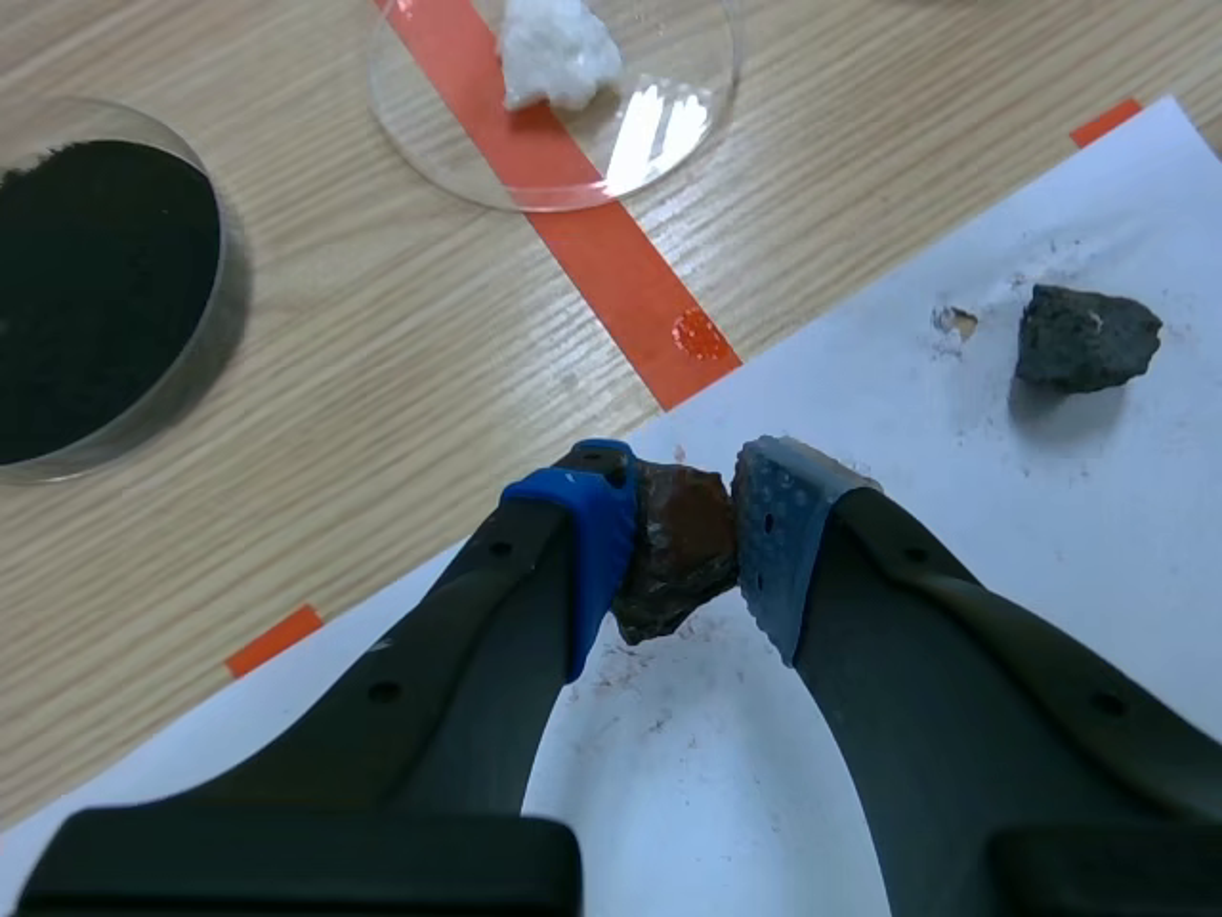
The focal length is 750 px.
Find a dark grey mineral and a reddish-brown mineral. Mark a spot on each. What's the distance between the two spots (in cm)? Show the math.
Dark grey mineral: at (1087, 335), depth ≈ 13.9 cm
Reddish-brown mineral: at (680, 553), depth ≈ 13.8 cm
Gap across the image ≈ 8.6 cm
Depth gap = 13.9 − 13.8 = 0.1 cm
Total distance = √(gap across the image² + depth gap²) = √(8.6² + 0.1²) = 8.6 cm
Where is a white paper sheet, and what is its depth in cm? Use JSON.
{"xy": [1074, 554], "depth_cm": 14.6}
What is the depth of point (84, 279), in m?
0.168
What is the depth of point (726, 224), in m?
0.169
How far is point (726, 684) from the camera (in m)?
0.142
